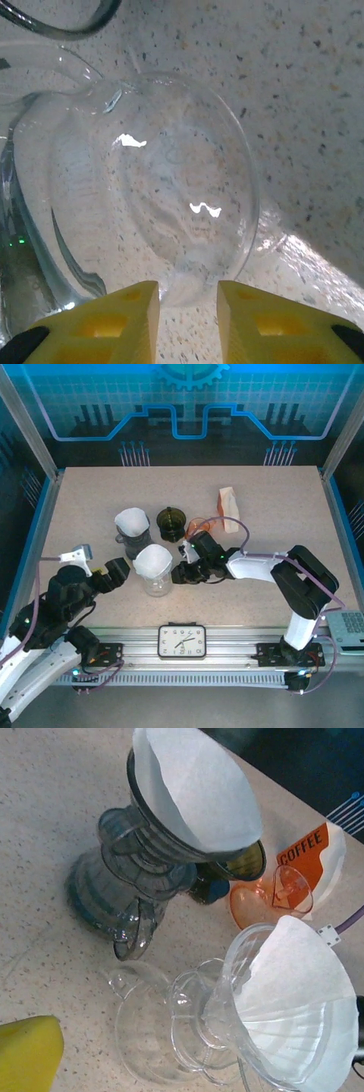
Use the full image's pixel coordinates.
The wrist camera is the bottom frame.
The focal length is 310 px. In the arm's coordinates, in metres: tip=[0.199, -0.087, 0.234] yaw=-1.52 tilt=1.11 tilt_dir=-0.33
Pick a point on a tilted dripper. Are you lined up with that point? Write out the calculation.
Tilted dripper: pixel (231, 993)
Where the gripper would land if lowered vertically: (46, 1069)
Error right in the image ≈ 0.042 m
Error up in the image ≈ 0.030 m
Image right, in the arm's axes = (cos(yaw), sin(yaw)) = (cos(-1.52), sin(-1.52)) = (0.051, -0.999)
Image up, in the arm's axes = (-sin(yaw), cos(yaw)) = (0.999, 0.051)
Move = error right × image right + error up × image up = 0.042 × (0.051, -0.999) + 0.030 × (0.999, 0.051) = (0.032, -0.040) m
Goal = tip + move = (0.199, -0.087) + (0.032, -0.040) = (0.231, -0.127) m
Length of the move = √(0.032² + (-0.040)²) = 0.051 m
Lined up (within 0.02 m)? 0.051 ≥ 0.02, so no
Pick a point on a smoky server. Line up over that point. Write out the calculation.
Smoky server: pixel (114, 889)
Where the gripper would land if lowered vertically: (46, 1069)
Error right in the image ≈ 0.006 m
Error up in the image ≈ 0.142 m
Image right, in the arm's axes = (cos(yaw), sin(yaw)) = (cos(-1.52), sin(-1.52)) = (0.051, -0.999)
Image up, in the arm's axes = (-sin(yaw), cos(yaw)) = (0.999, 0.051)
Move = error right × image right + error up × image up = 0.006 × (0.051, -0.999) + 0.142 × (0.999, 0.051) = (0.142, 0.001) m
Goal = tip + move = (0.199, -0.087) + (0.142, 0.001) = (0.341, -0.086) m
Length of the move = √(0.142² + 0.001²) = 0.142 m
Lined up before moving (within 0.02 m)? 0.142 ≥ 0.02, so no
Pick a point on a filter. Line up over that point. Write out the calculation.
Filter: pixel (302, 1000)
Where the gripper would land if lowered vertically: (46, 1069)
Error right in the image ≈ 0.132 m
Error up in the image ≈ 0.046 m
Image right, in the arm's axes = (cos(yaw), sin(yaw)) = (cos(-1.52), sin(-1.52)) = (0.051, -0.999)
Image up, in the arm's axes = (-sin(yaw), cos(yaw)) = (0.999, 0.051)
Move = error right × image right + error up × image up = 0.132 × (0.051, -0.999) + 0.046 × (0.999, 0.051) = (0.053, -0.130) m
Goal = tip + move = (0.199, -0.087) + (0.053, -0.130) = (0.252, -0.217) m
Length of the move = √(0.053² + (-0.130)²) = 0.140 m
Lined up before moving (within 0.02 m)? 0.140 ≥ 0.02, so no
